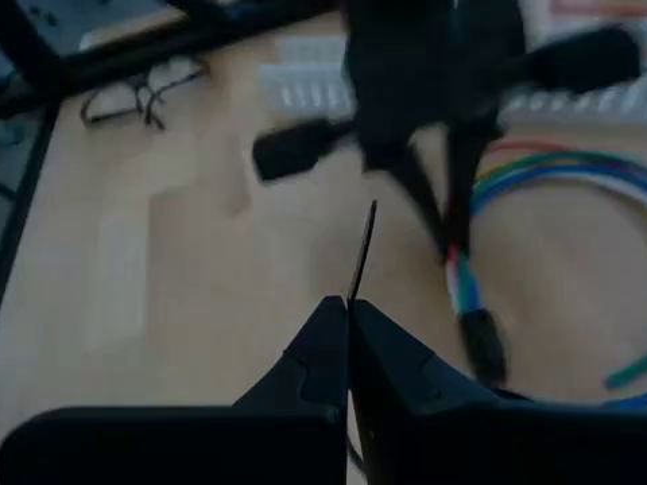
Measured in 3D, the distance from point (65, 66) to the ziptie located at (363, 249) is 17 inches.
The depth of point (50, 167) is 17 inches.
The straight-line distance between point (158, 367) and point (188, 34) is 16 inches.
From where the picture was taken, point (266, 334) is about 11 inches away.
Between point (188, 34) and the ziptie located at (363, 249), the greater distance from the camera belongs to point (188, 34).
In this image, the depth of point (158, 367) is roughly 10 inches.
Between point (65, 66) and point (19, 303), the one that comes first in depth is point (19, 303).
